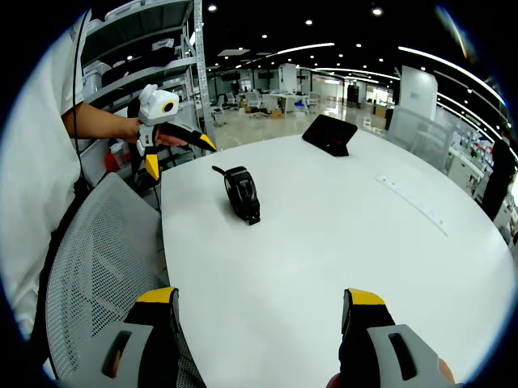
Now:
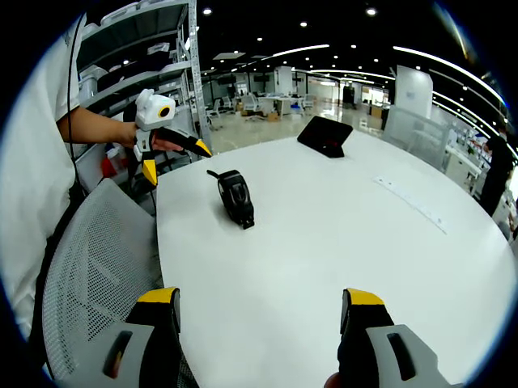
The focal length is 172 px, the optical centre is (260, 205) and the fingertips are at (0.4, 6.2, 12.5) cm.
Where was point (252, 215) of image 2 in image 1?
[258, 211]
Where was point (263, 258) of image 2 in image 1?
[267, 254]
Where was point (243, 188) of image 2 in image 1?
[250, 185]
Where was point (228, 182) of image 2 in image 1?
[235, 178]
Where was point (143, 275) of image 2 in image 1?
[148, 269]
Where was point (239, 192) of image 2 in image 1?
[246, 189]
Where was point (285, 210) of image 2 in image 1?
[289, 207]
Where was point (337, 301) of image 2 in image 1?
[339, 301]
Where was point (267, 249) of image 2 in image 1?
[272, 246]
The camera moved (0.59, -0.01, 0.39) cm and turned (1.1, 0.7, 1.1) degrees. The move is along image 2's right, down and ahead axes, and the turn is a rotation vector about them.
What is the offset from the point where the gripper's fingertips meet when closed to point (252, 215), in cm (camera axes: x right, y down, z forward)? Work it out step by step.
In image 1: (258, 211)
Lens distortion: small
With the camera's turn undone = (258, 211) rotated by (-1.1, -0.7, -1.1) degrees = (256, 214)
Disparity in x = 256 - 252 = 4 px, too small to triangulate
Depth ≈ 31.7 cm
Right of the camera = (x - centre x) * depth / focal length = (252 - 260) * 31.7 / 172 = -1.5 cm
Down from the camera = (y - centre y) * depth / focal length = (215 - 205) * 31.7 / 172 = 1.8 cm
From the fingertips = (right, down, depth) - fingertips = (-1.5, 1.8, 31.7) - (0.4, 6.2, 12.5) = (-1.9, -4.4, 19.2) cm
Would the fingertips close on that exact spot? no
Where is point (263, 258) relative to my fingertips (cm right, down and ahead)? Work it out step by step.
In image 1: (267, 254)
Lens distortion: small
With the camera's turn undone = (267, 254) rotated by (-1.1, -0.7, -1.1) degrees = (266, 257)
Disparity in x = 266 - 263 = 3 px, too small to triangulate
Depth ≈ 25.9 cm
Right of the camera ≈ 0.4 cm
Down from the camera ≈ 8.3 cm
From the fingertips = (right, down, depth) - fingertips = (0.4, 8.3, 25.9) - (0.4, 6.2, 12.5) = (0.0, 2.1, 13.4) cm
Would the fingertips close on that exact spot? no
